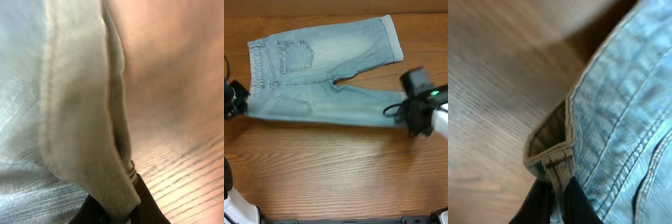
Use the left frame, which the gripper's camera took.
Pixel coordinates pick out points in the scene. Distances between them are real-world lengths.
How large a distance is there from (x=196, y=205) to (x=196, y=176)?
37 millimetres

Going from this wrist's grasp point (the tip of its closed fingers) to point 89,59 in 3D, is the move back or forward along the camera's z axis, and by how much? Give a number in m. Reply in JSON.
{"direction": "forward", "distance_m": 0.083}

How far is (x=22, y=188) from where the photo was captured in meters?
0.227

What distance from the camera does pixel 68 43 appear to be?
0.578 ft

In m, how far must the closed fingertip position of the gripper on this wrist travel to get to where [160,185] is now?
0.142

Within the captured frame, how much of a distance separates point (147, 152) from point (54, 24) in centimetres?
15.0

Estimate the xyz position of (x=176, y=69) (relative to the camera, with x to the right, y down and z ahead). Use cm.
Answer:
(6.0, -4.0, 18.4)

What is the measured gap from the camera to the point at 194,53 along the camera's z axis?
7.04 inches

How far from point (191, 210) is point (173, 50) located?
0.580 feet

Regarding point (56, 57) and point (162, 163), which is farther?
point (162, 163)

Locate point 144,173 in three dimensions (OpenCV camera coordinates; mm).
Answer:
(36, 66, 218)

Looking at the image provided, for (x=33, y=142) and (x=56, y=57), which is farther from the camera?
(x=33, y=142)

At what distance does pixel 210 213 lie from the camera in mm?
224

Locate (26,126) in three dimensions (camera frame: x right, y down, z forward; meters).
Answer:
(-0.086, 0.015, 0.206)

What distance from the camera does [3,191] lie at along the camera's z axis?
0.761 feet

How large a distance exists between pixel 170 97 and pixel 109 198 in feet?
0.459

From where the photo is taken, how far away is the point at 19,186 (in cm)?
22.7

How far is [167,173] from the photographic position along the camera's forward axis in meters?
0.215

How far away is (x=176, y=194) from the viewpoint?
22.1 cm

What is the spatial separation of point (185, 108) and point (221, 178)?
90 millimetres

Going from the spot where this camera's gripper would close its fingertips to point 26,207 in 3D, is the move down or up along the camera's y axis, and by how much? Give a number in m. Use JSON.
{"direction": "down", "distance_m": 0.074}

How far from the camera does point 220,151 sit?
20.2 centimetres

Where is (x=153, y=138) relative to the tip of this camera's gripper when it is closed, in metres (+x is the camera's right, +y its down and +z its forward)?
(0.040, -0.007, 0.110)

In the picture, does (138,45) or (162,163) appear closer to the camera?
(138,45)
